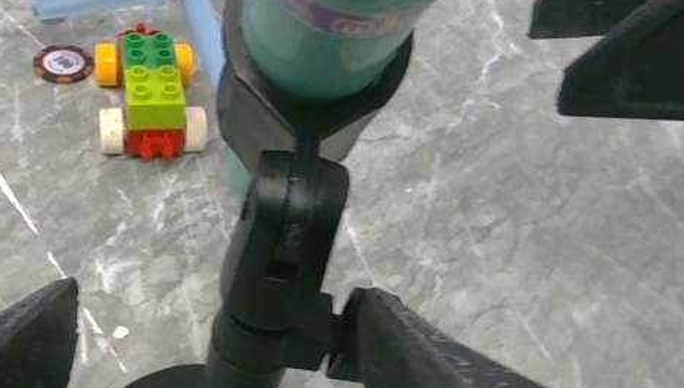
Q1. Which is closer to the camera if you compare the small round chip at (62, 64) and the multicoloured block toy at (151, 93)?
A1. It looks like the multicoloured block toy is nearer.

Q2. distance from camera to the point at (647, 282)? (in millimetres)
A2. Looks like 413 millimetres.

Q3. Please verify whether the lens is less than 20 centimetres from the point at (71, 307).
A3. Yes

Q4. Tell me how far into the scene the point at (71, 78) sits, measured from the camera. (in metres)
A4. About 0.402 metres.

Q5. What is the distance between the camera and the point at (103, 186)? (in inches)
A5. I'd estimate 13.8 inches.

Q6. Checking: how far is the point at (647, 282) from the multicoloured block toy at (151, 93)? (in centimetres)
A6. Estimated: 31.6 centimetres.

